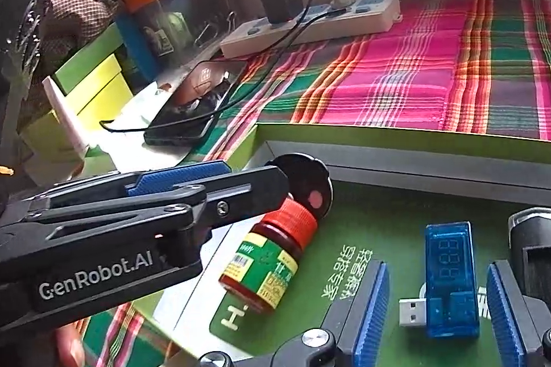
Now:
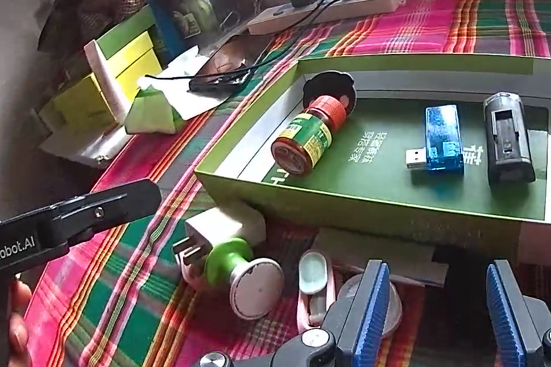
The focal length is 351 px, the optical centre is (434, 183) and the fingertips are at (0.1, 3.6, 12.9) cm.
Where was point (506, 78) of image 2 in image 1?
[538, 167]
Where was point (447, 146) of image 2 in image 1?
[457, 300]
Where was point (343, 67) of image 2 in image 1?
[314, 140]
